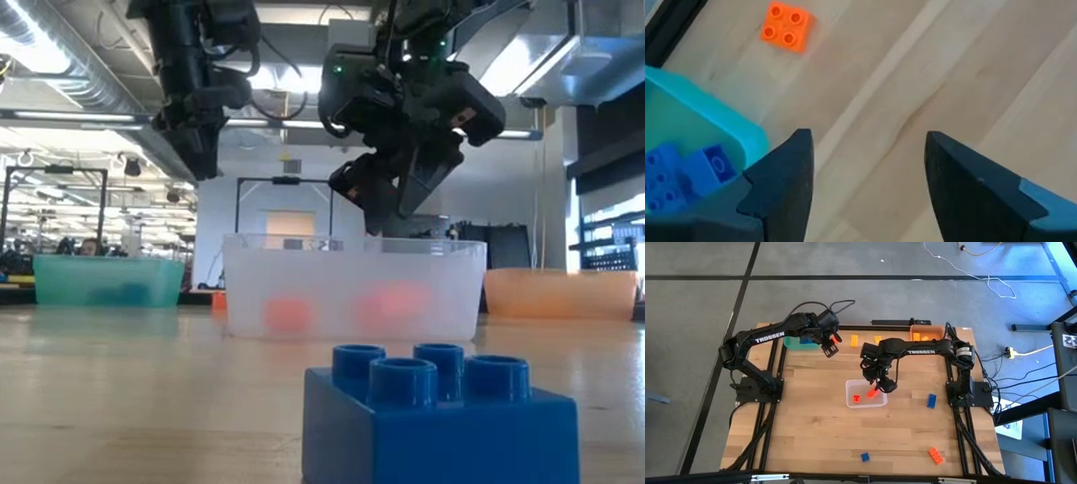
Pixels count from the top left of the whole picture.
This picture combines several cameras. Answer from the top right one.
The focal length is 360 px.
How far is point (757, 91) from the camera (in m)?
0.291
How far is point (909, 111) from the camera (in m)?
0.274
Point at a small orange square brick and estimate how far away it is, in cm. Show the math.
Position in the image: (784, 24)
Edge pixels: (765, 20), (809, 34)
Size in pixels = √((809 − 765)² + (34 − 20)²) = 46 px
Physical size ≈ 3.5 cm
Distance from the camera = focal length × physical size / size in pixels = 360 × 3.5 / 46 = 27.4 cm
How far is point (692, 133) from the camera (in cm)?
29.7
